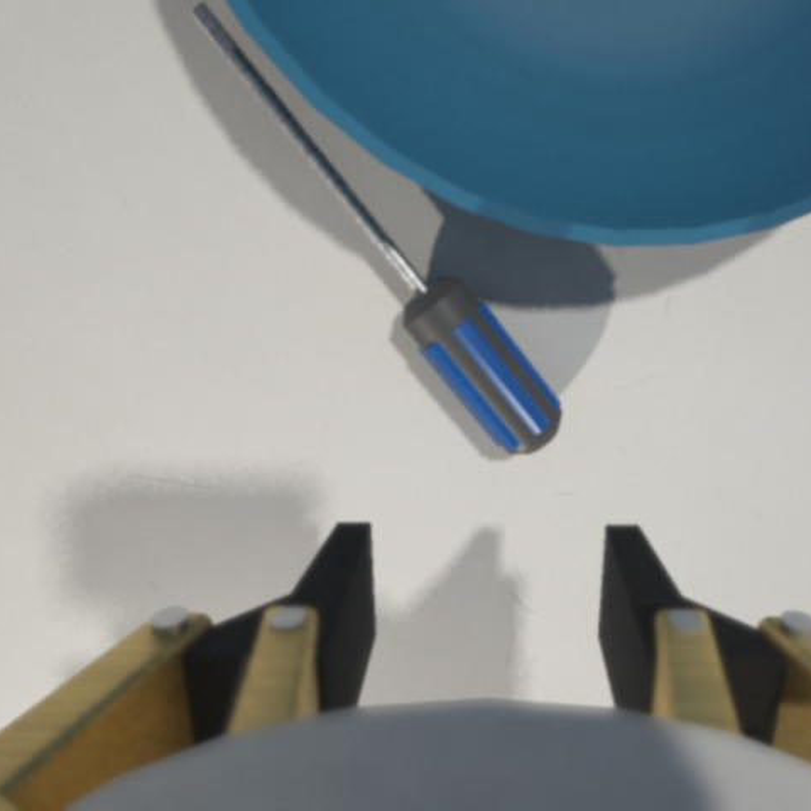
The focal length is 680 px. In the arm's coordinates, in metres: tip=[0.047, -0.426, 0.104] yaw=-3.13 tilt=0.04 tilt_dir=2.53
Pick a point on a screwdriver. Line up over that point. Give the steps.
Screwdriver: at (438, 308)
Going straight down, the gripper lands at: (482, 452)
Offset right in the picture: about -0.010 m
Offset up in the picture: about 0.042 m
Picture right, in the arm's axes = (cos(yaw), sin(yaw)) = (cos(-3.13), sin(-3.13)) = (-1.000, -0.012)
Picture up, in the arm's axes = (-sin(yaw), cos(yaw)) = (0.012, -1.000)
Move = offset right * picture right + offset up * picture up = -0.010 * (-1.000, -0.012) + 0.042 * (0.012, -1.000) = (0.011, -0.042) m
New position = tip + move = (0.047, -0.426) + (0.011, -0.042) = (0.058, -0.468) m
Length of the move = sqrt(0.011^2 + (-0.042)^2) = 0.043 m
Lined up already (within 0.02 m)? 0.043 >= 0.02, so no
